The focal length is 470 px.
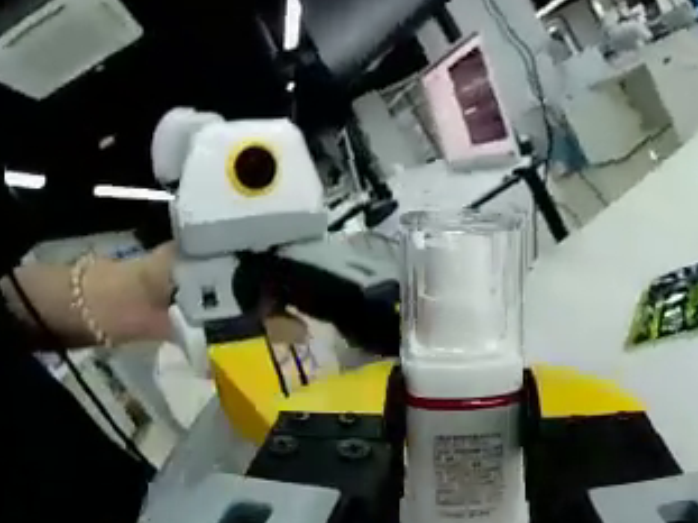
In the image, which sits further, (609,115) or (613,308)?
(609,115)

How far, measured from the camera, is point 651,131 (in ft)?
10.738

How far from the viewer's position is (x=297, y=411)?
9.6 centimetres

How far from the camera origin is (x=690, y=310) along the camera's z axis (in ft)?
1.137

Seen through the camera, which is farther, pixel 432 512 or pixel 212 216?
pixel 212 216

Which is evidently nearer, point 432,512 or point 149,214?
point 432,512

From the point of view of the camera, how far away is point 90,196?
5.267m

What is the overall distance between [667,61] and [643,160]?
97.1 centimetres

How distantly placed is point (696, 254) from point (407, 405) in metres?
0.469

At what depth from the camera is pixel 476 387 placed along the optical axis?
0.104 meters

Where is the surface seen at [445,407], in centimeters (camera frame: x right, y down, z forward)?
(2.1, 3.4, 10.5)

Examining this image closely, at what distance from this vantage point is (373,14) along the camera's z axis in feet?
2.679

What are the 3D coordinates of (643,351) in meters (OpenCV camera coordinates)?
(0.248, 0.091, 0.355)

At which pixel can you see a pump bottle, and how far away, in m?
(461, 407), 0.105 m

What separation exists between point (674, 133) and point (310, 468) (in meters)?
4.036

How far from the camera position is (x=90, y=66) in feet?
8.966

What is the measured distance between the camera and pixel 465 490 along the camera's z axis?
10.8 cm

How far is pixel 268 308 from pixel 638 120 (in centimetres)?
408.3
